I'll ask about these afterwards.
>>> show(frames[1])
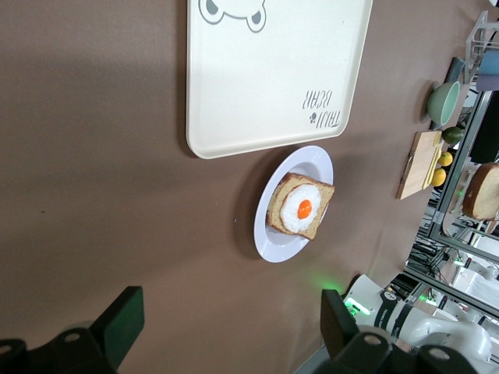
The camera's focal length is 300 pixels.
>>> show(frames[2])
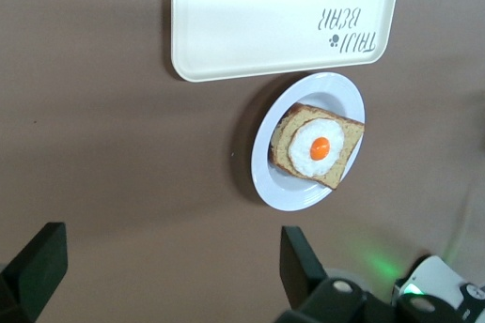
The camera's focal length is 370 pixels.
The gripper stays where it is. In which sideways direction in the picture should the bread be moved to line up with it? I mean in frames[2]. left
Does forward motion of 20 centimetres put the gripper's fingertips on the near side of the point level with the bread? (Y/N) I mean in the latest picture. Y
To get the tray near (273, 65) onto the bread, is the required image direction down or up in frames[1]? down
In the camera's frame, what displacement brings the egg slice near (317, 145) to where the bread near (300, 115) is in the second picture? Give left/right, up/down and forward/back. left 2.8 centimetres, then up 4.4 centimetres, then back 1.0 centimetres
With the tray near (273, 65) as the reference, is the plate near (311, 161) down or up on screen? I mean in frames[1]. down
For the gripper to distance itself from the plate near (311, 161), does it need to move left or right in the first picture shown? left
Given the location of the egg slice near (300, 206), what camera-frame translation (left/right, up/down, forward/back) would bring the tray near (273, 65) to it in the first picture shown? right 5.5 centimetres, then down 20.4 centimetres, then forward 10.4 centimetres
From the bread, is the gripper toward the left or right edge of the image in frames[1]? left
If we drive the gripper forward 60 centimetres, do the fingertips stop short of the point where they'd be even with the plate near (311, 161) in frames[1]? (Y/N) N
